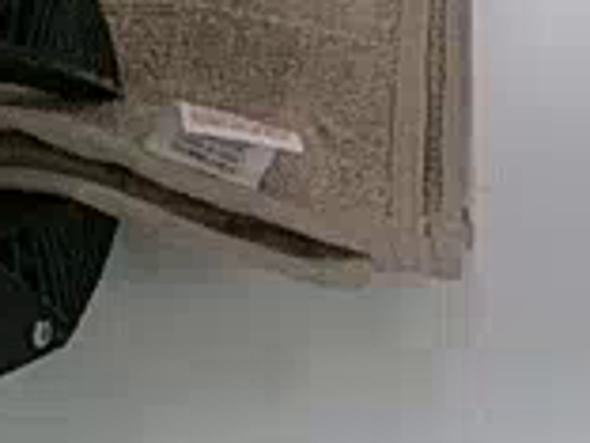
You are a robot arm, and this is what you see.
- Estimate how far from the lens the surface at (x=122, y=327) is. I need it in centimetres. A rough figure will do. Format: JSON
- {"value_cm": 21}
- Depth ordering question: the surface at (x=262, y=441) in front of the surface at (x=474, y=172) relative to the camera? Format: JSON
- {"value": true}
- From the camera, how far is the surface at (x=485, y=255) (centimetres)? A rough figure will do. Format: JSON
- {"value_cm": 24}
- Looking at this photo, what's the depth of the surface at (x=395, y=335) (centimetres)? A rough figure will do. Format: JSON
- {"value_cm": 22}
